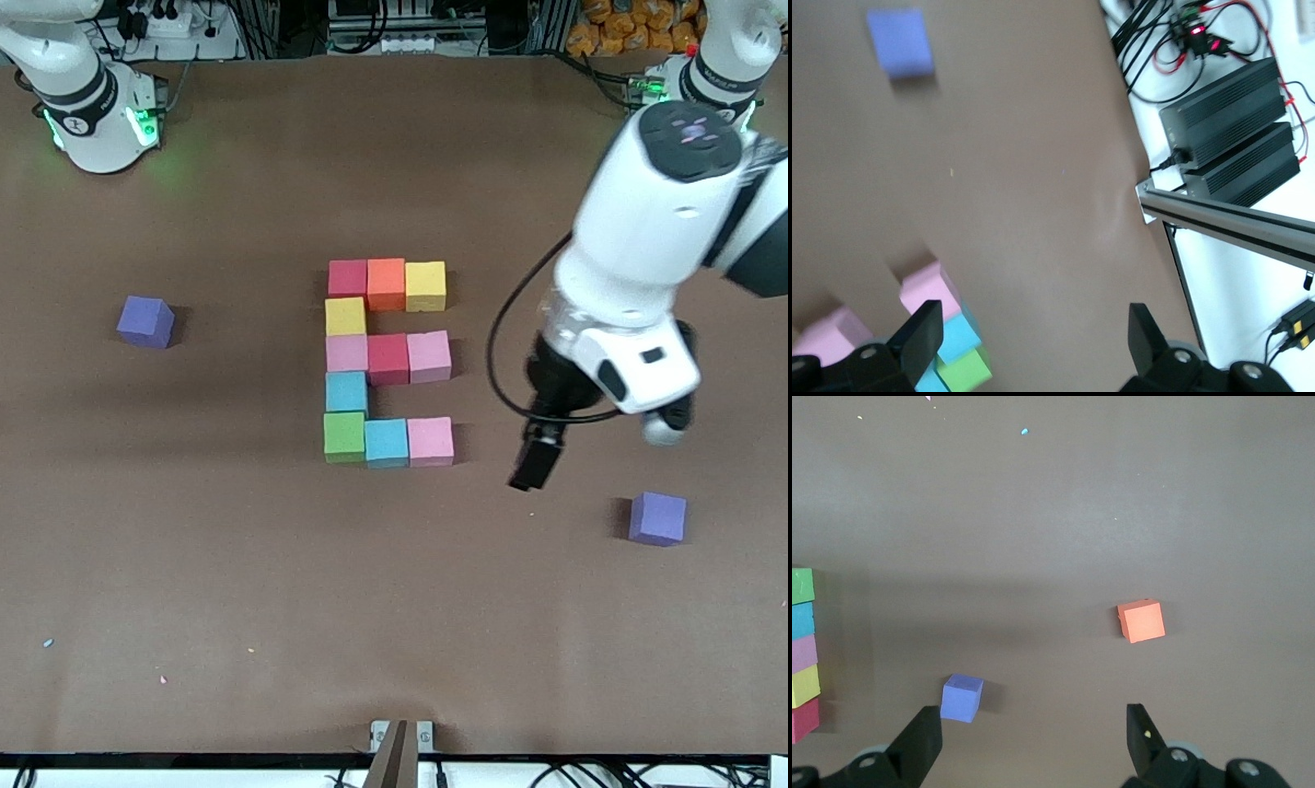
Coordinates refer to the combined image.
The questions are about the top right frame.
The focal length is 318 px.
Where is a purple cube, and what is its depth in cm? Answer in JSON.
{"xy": [900, 40], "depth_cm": 37.0}
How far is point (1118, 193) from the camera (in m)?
0.57
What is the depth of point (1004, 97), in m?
0.48
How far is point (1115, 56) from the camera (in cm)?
52.8
